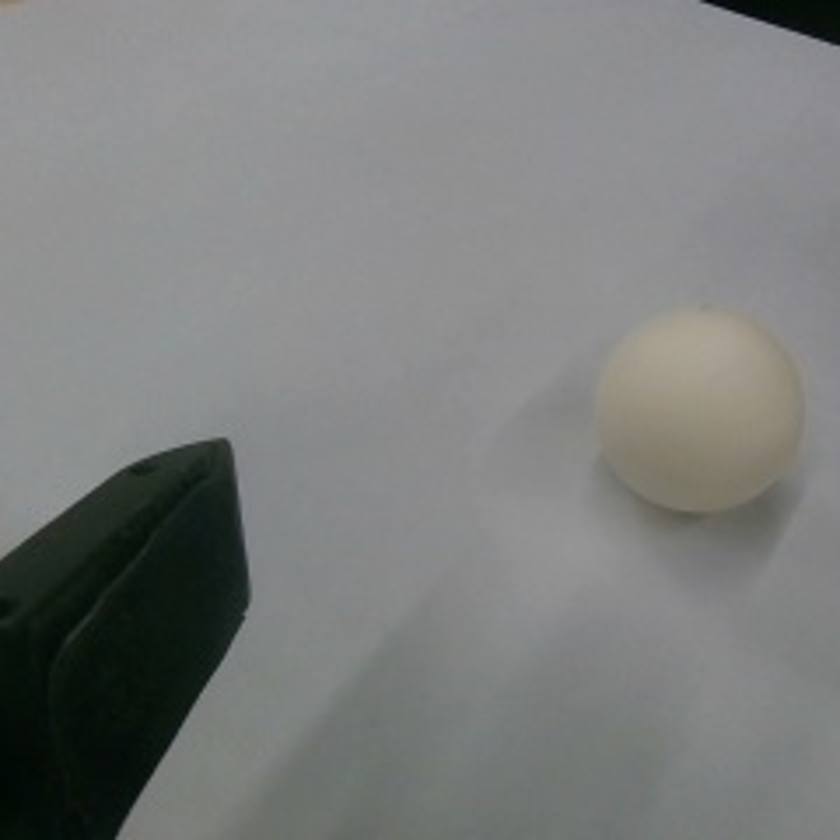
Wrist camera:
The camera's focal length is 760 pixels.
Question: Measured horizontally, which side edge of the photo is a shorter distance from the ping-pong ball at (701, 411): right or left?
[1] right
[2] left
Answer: [1]

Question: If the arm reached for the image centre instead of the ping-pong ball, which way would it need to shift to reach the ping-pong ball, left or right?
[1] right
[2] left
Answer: [1]

